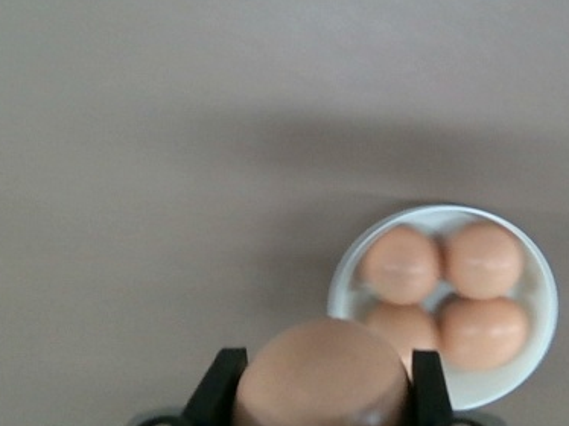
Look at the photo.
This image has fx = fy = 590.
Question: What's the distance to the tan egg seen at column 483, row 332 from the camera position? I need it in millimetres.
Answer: 323 mm, roughly.

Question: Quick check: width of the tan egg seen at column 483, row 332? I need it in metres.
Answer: 0.049 m wide.

